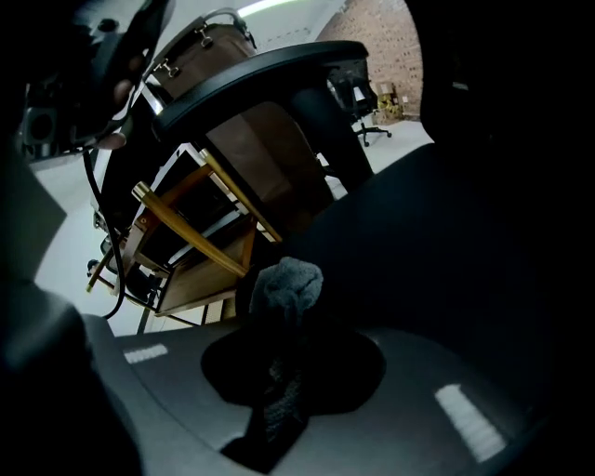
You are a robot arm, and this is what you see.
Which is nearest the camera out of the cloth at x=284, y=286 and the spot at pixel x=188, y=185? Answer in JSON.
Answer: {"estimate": "cloth at x=284, y=286"}
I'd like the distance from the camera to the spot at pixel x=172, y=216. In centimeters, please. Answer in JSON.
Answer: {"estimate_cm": 17}
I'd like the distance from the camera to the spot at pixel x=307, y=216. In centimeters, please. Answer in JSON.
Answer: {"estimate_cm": 61}
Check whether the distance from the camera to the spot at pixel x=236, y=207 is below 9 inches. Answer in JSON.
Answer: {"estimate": false}
